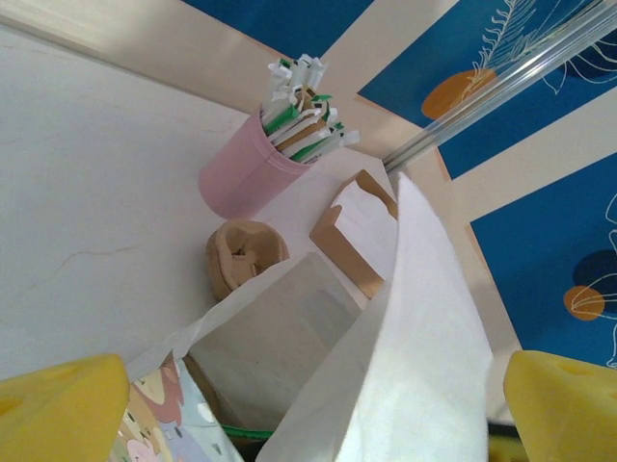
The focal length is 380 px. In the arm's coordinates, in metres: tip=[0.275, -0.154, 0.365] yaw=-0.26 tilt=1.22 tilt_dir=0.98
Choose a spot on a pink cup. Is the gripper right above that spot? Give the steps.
Pink cup: pixel (255, 173)
Spot straight below the gripper: below the image
Gap right in the image ≈ 0.107 m
Gap up in the image ≈ 0.318 m
Image right, in the arm's axes = (cos(yaw), sin(yaw)) = (cos(-0.26), sin(-0.26)) = (0.966, -0.257)
Image up, in the arm's axes = (-sin(yaw), cos(yaw)) = (0.257, 0.966)
Move = gap right × image right + gap up × image up = 0.107 × (0.966, -0.257) + 0.318 × (0.257, 0.966) = (0.185, 0.280) m
New position = tip + move = (0.275, -0.154) + (0.185, 0.280) = (0.460, 0.126) m
Distance to move = √(0.185² + 0.280²) = 0.336 m
Lined up (within 0.02 m)? 0.336 ≥ 0.02, so no
